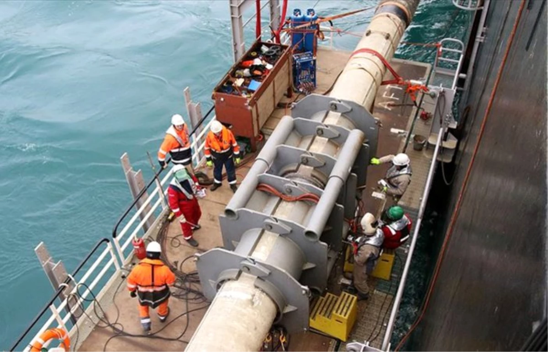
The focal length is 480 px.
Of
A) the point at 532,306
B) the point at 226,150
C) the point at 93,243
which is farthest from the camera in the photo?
the point at 93,243

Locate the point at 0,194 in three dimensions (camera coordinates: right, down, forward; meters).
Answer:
(-11.03, 0.76, 19.47)

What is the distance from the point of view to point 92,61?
91.5 ft

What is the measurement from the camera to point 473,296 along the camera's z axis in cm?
541

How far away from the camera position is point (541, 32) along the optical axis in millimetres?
5684

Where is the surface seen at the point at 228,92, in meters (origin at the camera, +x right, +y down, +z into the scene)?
(-1.22, -2.22, 12.84)

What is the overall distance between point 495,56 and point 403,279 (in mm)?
5596

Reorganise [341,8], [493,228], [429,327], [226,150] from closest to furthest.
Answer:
[493,228] → [429,327] → [226,150] → [341,8]

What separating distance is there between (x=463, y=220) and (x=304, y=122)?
3.17 meters

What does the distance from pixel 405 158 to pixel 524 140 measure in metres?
4.55

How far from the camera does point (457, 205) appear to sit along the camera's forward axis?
31.9ft

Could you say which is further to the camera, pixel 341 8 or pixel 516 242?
pixel 341 8

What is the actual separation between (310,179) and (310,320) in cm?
249

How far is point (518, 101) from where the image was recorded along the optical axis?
5938mm

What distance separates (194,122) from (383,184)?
5998mm

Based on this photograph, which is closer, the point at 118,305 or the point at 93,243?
the point at 118,305

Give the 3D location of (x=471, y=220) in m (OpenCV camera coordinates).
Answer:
(2.90, 0.65, 7.09)

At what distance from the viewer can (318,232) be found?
268 inches

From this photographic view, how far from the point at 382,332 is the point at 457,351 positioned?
334 centimetres

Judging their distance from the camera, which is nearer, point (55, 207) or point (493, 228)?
point (493, 228)

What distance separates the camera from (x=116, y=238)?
9.72 metres

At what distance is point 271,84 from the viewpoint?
13188 millimetres

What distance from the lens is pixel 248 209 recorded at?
284 inches
